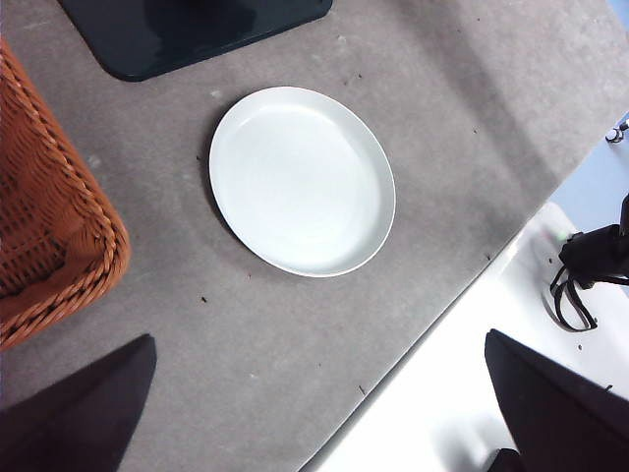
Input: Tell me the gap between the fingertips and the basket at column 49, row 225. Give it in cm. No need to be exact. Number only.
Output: 27
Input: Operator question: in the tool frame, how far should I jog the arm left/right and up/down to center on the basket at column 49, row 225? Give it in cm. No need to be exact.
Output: 19 left, 3 down
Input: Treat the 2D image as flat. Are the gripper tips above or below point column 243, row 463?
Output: above
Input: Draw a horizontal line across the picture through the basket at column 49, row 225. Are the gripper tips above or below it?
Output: below
